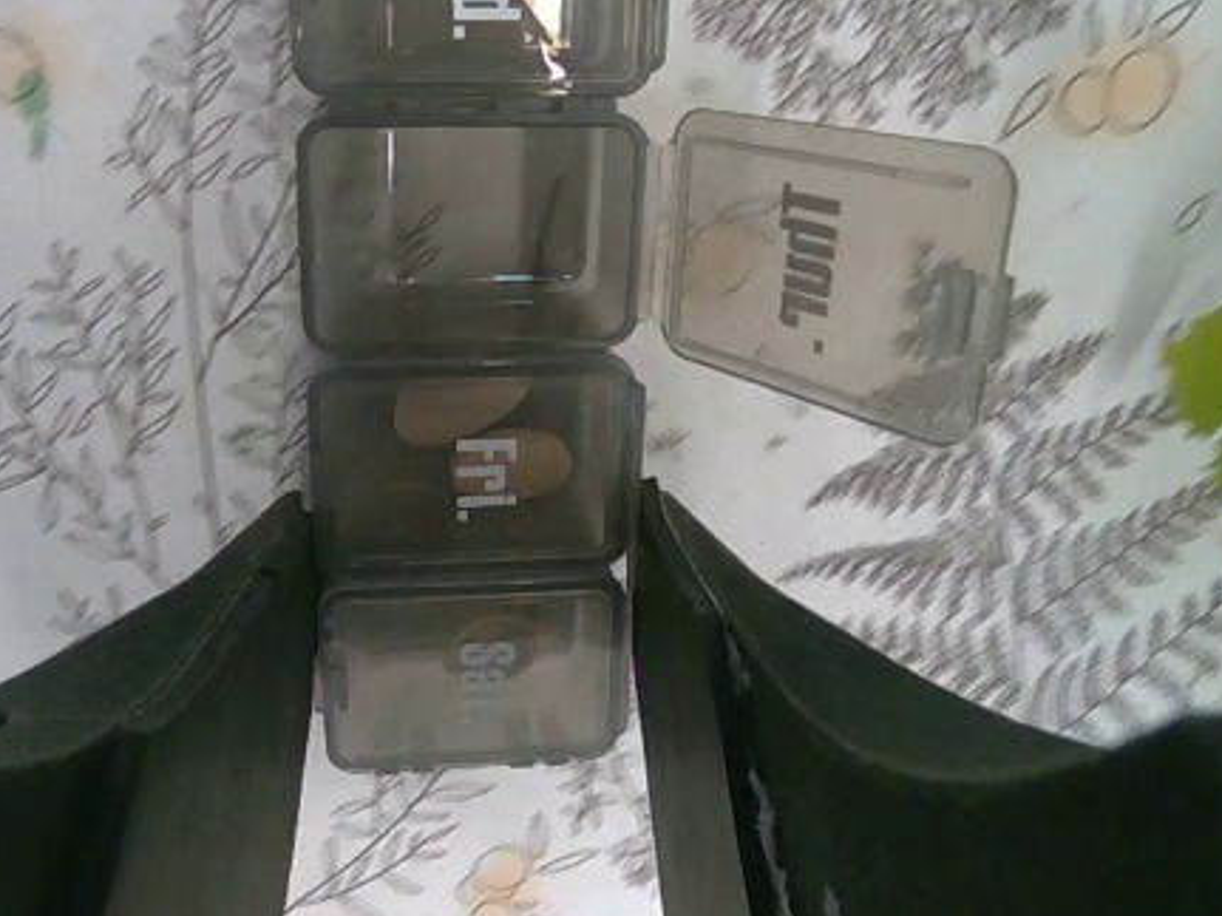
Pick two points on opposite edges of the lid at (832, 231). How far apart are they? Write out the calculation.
Real span: about 3.3 cm
Endpoints: (810, 400), (846, 132)
Span in the image = sqrt((846 - 810)^2 + (400 - 132)^2) = 270 px
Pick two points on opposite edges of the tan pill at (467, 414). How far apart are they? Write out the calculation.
Real span: about 1.3 cm
Endpoints: (395, 414), (508, 414)
Span in the image = 508 - 395 = 113 px
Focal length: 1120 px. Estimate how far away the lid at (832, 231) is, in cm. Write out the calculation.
Depth = focal length * real span / span in the image = 1120 * 3.3 / 270 = 13.7 cm
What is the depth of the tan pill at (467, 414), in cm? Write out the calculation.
Depth = focal length * real span / span in the image = 1120 * 1.3 / 113 = 12.9 cm
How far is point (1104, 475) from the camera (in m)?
0.166
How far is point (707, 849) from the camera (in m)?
0.096
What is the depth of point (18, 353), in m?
0.145
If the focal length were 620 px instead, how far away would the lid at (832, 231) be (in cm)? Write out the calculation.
Depth = focal length * real span / span in the image = 620 * 3.3 / 270 = 7.6 cm
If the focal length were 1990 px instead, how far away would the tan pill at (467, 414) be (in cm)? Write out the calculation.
Depth = focal length * real span / span in the image = 1990 * 1.3 / 113 = 22.9 cm
